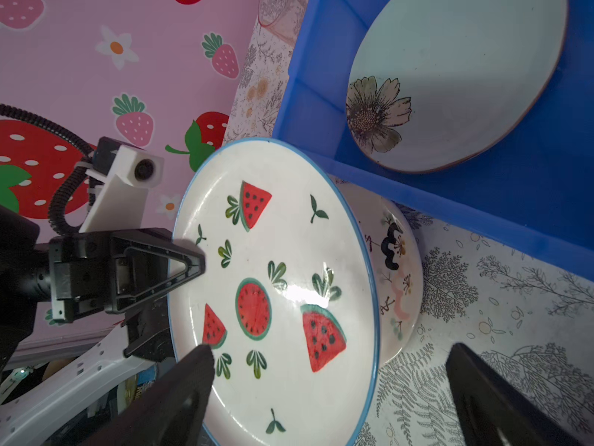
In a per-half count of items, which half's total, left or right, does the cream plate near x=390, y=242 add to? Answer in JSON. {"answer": "right"}
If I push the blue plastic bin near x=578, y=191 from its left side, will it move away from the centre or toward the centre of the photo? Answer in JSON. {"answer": "away from the centre"}
